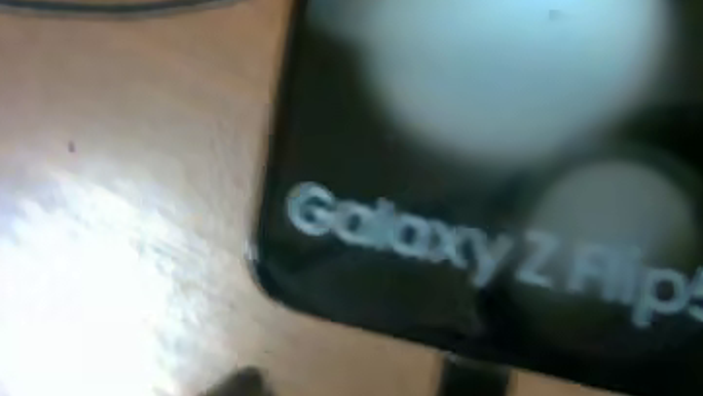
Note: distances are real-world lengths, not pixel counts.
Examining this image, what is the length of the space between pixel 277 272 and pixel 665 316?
0.052m

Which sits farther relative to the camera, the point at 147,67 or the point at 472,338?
the point at 147,67

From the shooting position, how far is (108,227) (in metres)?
0.307

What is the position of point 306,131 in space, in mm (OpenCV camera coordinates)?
(-6, -9, 90)

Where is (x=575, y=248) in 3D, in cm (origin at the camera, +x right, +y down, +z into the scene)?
(2.8, 0.6, 7.6)

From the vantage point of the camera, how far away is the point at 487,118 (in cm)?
8.0

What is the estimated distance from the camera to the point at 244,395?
8.9 cm

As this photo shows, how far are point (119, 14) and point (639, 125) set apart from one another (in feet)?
0.930

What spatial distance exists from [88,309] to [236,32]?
0.143m

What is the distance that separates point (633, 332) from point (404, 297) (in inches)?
1.17

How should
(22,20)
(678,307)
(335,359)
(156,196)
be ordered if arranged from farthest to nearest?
(22,20), (156,196), (335,359), (678,307)

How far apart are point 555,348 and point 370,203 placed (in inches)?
1.20

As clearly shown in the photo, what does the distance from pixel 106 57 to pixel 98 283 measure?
10.4cm

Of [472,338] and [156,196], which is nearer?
[472,338]

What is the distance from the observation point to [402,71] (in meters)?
0.084

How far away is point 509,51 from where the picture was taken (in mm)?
78

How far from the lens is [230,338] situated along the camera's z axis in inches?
11.04

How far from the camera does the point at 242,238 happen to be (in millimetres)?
279

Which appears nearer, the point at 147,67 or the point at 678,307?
the point at 678,307

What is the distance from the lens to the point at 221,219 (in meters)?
0.283

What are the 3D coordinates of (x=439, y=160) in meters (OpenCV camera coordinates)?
(0.012, -0.005, 0.082)

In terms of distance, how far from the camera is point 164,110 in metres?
0.296

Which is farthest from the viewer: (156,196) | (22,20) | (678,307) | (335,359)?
(22,20)
